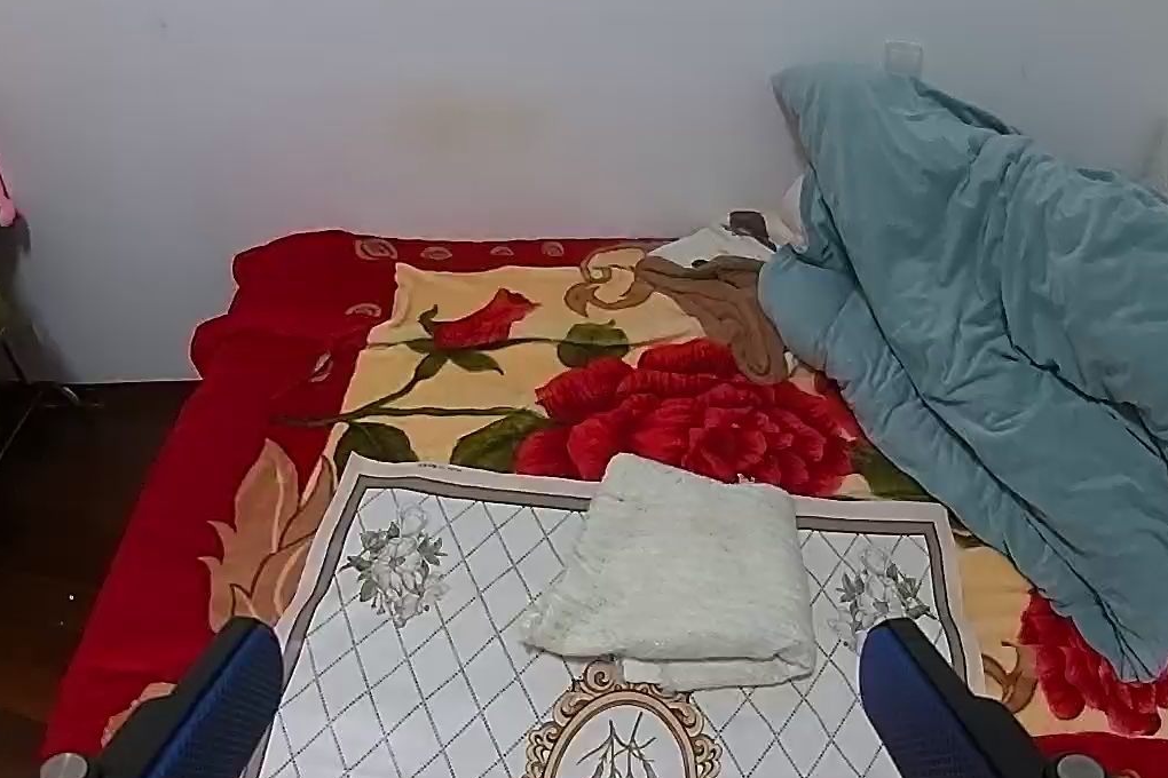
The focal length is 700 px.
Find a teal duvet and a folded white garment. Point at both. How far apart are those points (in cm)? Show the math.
Teal duvet: at (1022, 351), depth ≈ 78.0 cm
Folded white garment: at (678, 580), depth ≈ 78.7 cm
Gap across the image ≈ 54.2 cm
Depth gap = 78.7 − 78.0 = 0.7 cm
Total distance = √(gap across the image² + depth gap²) = √(54.2² + 0.7²) = 54.2 cm
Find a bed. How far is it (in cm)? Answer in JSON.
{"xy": [163, 534], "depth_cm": 83.2}
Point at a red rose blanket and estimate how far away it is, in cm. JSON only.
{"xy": [678, 431], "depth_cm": 97.0}
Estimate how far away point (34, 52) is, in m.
0.998
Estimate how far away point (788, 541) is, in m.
0.806
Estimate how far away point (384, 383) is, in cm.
105.7
